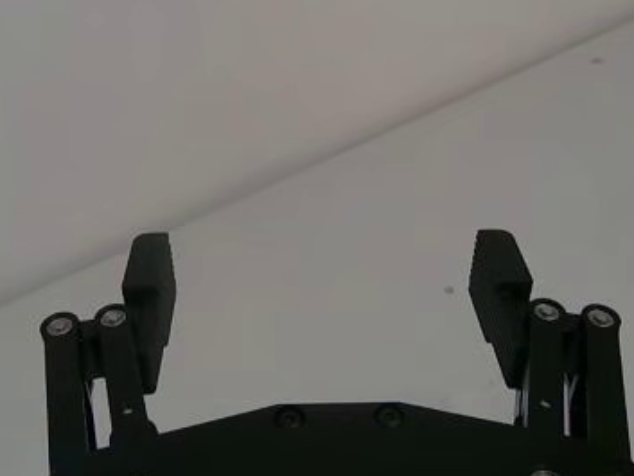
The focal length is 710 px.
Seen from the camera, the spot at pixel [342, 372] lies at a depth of 31.9 centimetres.
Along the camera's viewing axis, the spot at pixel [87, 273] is 42.5 centimetres out.
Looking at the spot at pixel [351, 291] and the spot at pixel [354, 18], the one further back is the spot at pixel [354, 18].
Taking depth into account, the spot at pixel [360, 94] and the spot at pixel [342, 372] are 22.8 centimetres apart.
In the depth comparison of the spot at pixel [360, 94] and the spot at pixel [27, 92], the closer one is the spot at pixel [27, 92].
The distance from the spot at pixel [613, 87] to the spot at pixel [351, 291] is 24.6 centimetres.
